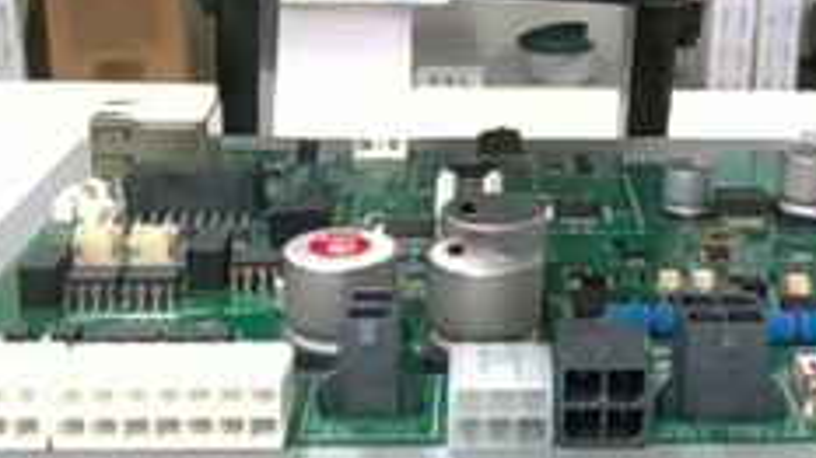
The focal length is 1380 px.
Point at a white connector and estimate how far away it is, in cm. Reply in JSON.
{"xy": [485, 393], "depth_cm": 18.9}
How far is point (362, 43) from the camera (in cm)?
235.5
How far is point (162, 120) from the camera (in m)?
0.308
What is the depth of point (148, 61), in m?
2.358
